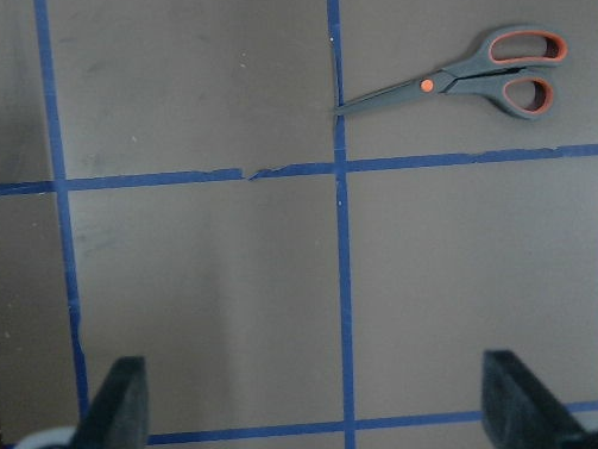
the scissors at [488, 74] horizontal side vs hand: right
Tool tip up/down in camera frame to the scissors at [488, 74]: up
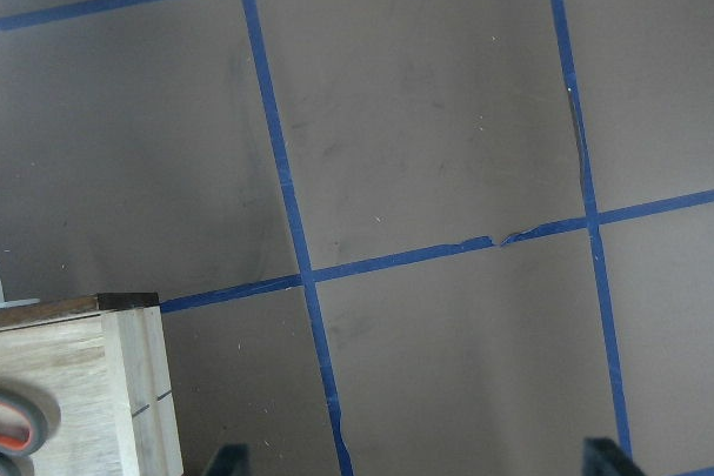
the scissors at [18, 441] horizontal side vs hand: left
